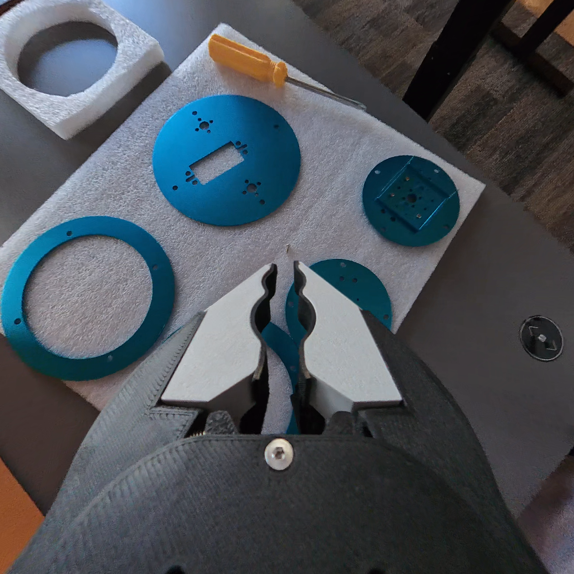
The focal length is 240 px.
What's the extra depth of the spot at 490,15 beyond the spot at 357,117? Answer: 0.190 m.
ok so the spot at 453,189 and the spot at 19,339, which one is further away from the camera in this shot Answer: The spot at 453,189.
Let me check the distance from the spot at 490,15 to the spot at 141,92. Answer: 0.579 m.
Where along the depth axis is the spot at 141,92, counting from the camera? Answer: 0.212 m.
